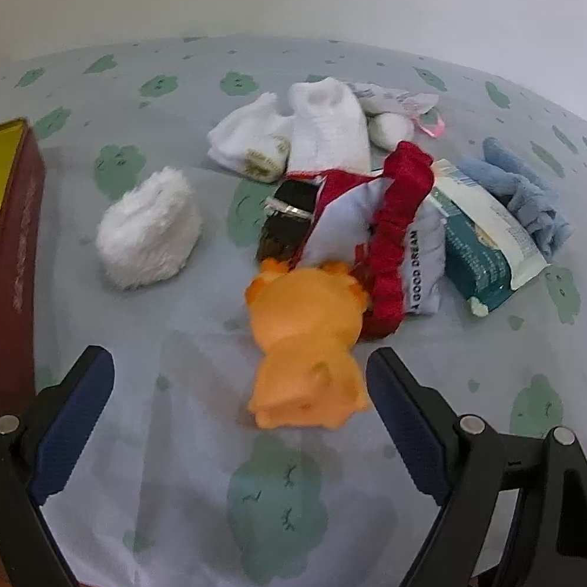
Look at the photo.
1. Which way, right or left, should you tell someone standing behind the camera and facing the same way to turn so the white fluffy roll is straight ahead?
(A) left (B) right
(A)
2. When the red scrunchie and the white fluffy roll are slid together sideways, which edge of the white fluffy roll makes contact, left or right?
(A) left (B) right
(B)
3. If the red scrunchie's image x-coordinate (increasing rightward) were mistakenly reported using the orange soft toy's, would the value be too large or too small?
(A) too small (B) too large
(A)
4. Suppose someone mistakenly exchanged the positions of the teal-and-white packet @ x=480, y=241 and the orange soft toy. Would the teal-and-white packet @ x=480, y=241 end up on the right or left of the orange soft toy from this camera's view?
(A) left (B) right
(A)
